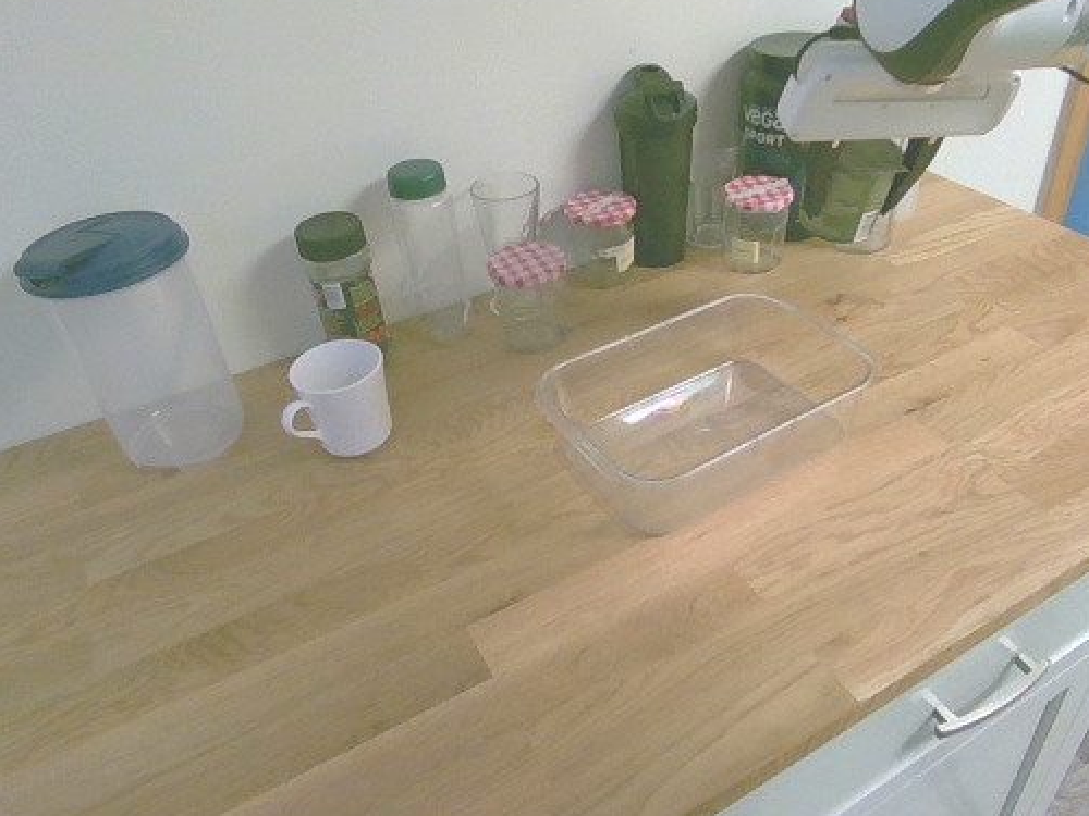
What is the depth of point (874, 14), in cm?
51.7
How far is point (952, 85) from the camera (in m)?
0.69
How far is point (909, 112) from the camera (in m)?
0.70
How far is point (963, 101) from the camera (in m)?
0.71
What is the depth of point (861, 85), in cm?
67.7
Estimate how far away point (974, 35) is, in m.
0.49
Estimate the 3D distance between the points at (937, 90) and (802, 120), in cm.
11.3
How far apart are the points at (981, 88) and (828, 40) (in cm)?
15.1
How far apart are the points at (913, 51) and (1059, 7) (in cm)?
8.9
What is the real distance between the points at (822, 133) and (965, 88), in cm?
12.0
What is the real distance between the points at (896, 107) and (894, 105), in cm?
0.4
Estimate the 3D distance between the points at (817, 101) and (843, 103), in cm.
2.4
